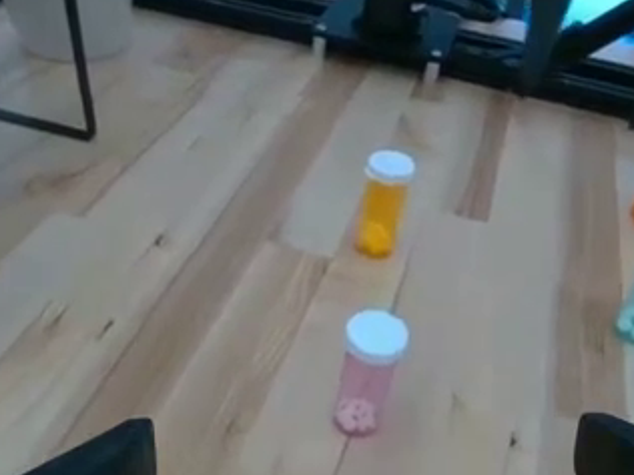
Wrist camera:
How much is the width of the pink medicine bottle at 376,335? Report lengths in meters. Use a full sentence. The pink medicine bottle at 376,335 is approximately 0.021 metres in width.
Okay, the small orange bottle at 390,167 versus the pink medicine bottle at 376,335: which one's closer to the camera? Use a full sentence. When the small orange bottle at 390,167 and the pink medicine bottle at 376,335 are compared by distance to the camera, the closer is the pink medicine bottle.
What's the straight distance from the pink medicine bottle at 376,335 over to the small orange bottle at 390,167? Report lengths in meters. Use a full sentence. From the pink medicine bottle at 376,335 to the small orange bottle at 390,167 it is 0.136 metres.
